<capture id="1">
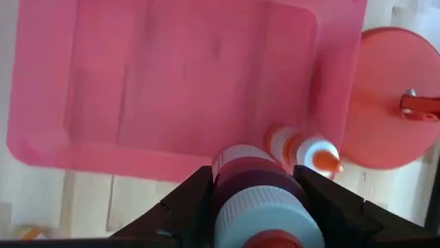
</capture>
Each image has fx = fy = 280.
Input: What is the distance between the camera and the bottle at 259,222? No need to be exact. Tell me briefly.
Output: The depth of the bottle at 259,222 is 66 mm.
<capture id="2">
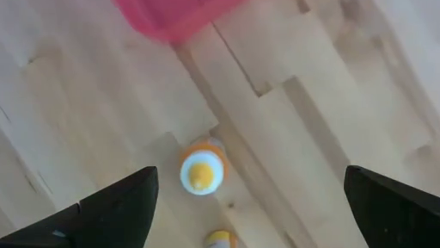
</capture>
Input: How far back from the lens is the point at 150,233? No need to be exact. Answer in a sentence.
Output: The point at 150,233 has a depth from the camera of 270 mm.
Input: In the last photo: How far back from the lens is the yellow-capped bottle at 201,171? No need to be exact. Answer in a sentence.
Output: The yellow-capped bottle at 201,171 lies at roughly 169 mm from the camera.
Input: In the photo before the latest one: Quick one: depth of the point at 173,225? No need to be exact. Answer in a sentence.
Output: The distance from the camera to the point at 173,225 comes out to 62 mm.
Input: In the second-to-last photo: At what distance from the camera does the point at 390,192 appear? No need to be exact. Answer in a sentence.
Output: The point at 390,192 lies at roughly 310 mm from the camera.
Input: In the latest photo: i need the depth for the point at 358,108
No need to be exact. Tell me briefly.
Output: The point at 358,108 is at a depth of 265 mm.
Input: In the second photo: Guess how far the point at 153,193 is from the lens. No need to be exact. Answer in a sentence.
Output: The range from the camera to the point at 153,193 is 100 mm.
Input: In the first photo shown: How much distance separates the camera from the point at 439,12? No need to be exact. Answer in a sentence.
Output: Looking through the camera, the point at 439,12 is about 298 mm away.
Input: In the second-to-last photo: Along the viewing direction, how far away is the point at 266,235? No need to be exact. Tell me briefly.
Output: The point at 266,235 sits 64 mm from the camera.
